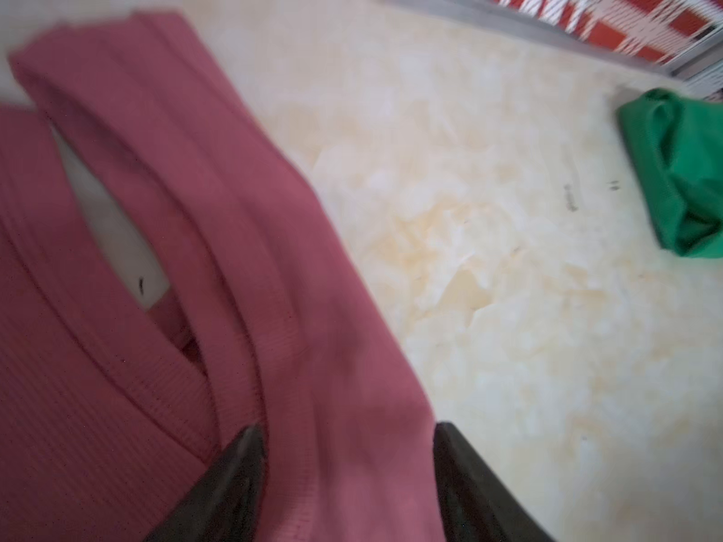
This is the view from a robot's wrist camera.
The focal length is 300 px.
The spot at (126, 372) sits 4.1 inches from the camera.
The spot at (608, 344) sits 9.3 inches from the camera.
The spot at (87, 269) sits 4.2 inches from the camera.
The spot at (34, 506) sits 3.5 inches from the camera.
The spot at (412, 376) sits 6.0 inches from the camera.
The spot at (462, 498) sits 2.9 inches from the camera.
